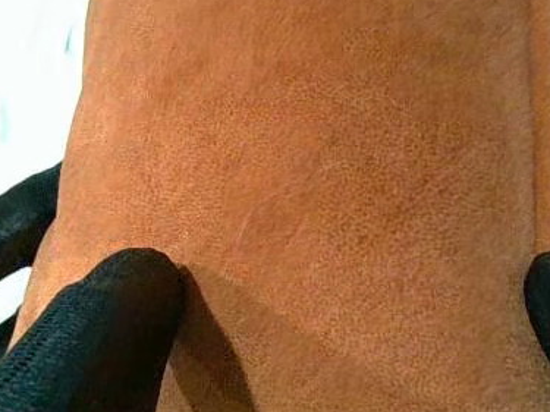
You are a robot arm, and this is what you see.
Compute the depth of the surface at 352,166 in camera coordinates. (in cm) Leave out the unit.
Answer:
10.4
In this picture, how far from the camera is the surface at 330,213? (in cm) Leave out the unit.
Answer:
10.3
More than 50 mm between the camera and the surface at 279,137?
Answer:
Yes.
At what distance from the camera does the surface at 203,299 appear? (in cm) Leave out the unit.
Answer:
10.7
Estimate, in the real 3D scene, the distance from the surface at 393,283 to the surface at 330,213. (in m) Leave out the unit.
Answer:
0.016
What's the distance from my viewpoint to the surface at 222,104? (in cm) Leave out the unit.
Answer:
11.7
